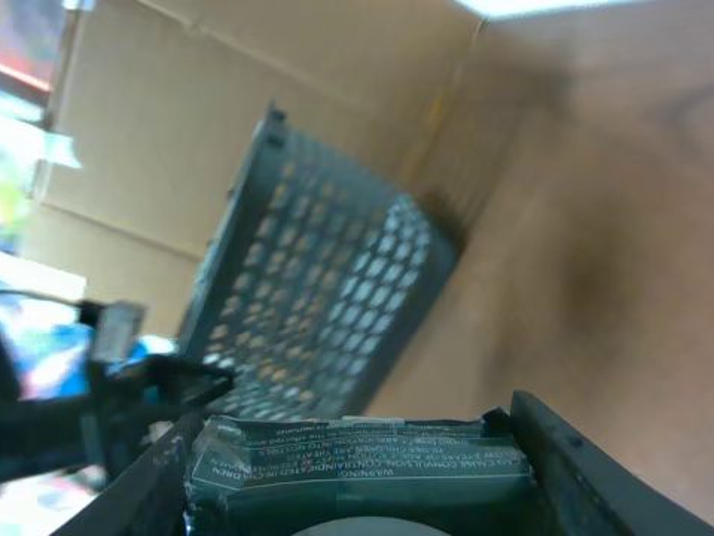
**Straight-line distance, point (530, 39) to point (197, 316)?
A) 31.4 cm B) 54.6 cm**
B)

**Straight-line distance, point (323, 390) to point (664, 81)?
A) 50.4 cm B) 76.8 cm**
A)

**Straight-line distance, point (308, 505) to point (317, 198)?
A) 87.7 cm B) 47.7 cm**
B)

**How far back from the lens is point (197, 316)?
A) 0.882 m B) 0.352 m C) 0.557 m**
C)

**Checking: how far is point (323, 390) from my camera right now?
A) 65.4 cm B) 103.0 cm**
A)

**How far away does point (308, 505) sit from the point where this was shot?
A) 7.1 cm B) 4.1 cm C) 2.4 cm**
A)

